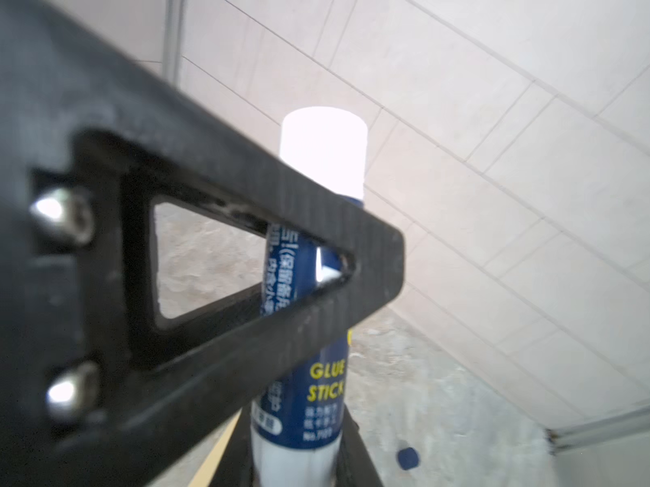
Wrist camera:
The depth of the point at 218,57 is 605 millimeters.
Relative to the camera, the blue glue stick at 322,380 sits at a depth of 64 millimeters.
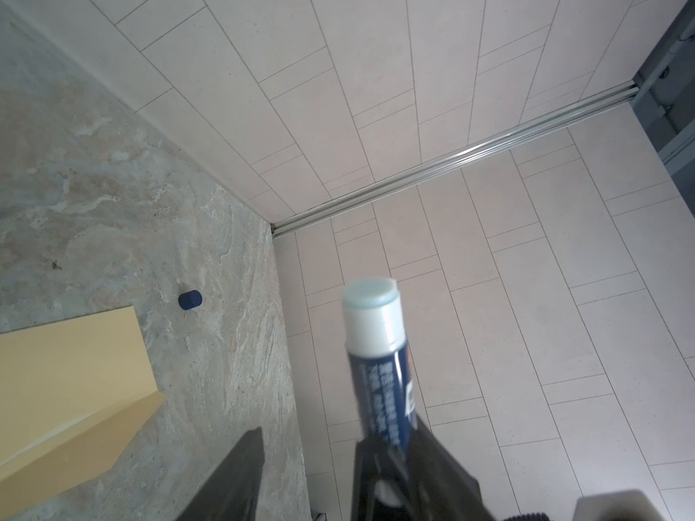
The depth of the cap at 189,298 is 443 millimeters.
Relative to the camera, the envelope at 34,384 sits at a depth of 253 millimeters.
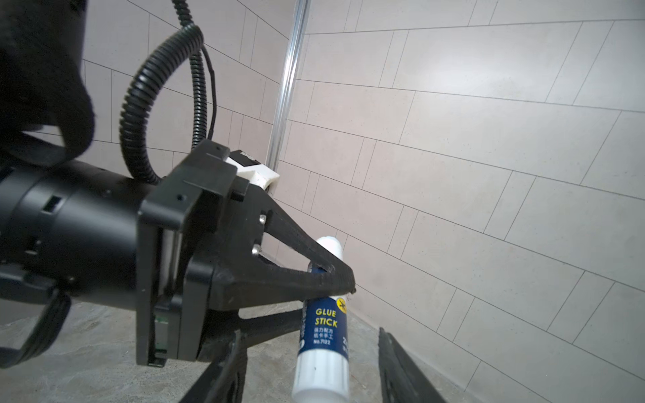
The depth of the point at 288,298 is 108 millimeters.
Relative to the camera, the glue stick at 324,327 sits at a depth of 113 millimeters.
